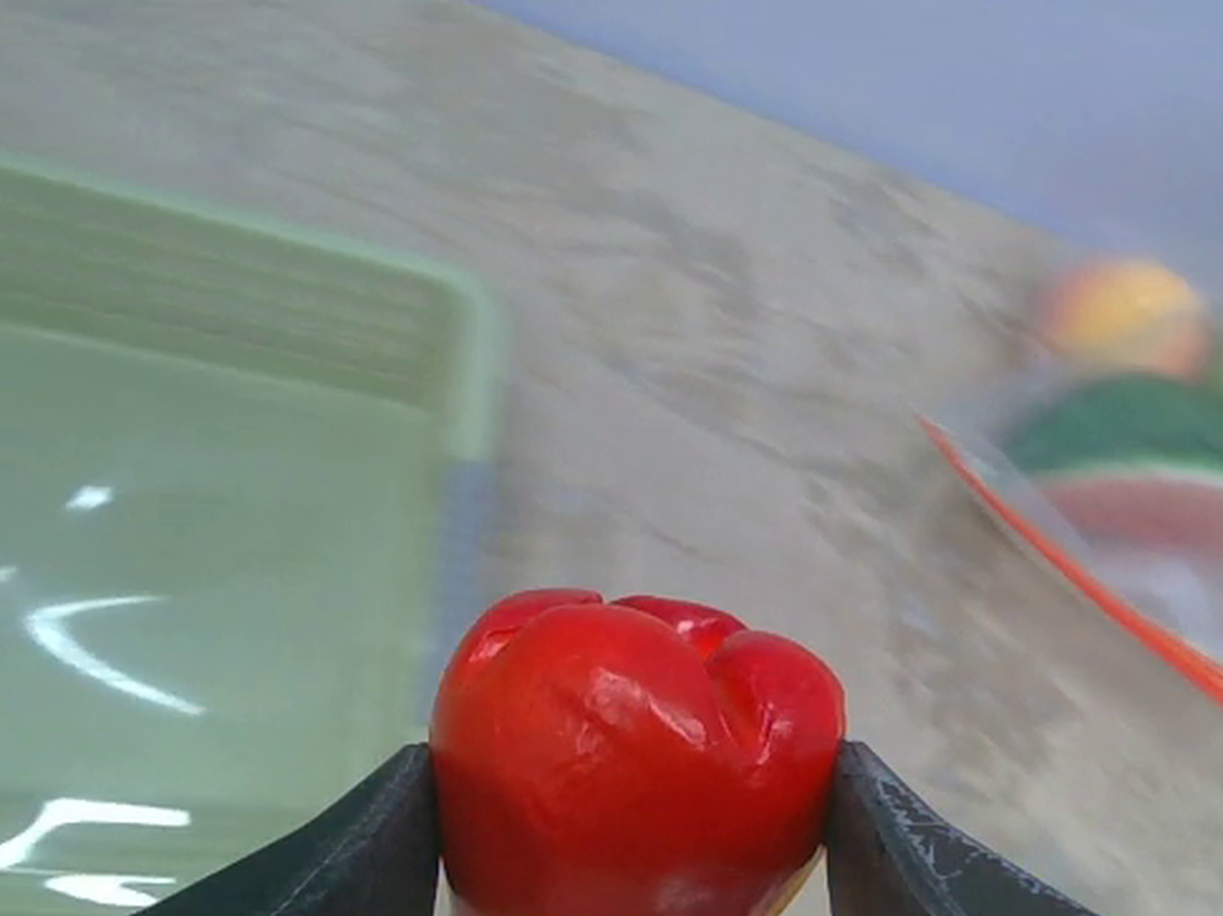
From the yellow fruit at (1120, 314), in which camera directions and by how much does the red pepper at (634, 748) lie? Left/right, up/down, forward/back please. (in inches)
8.1 inches to the left, 5.9 inches down, 13.1 inches back

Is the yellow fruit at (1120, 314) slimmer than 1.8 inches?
no

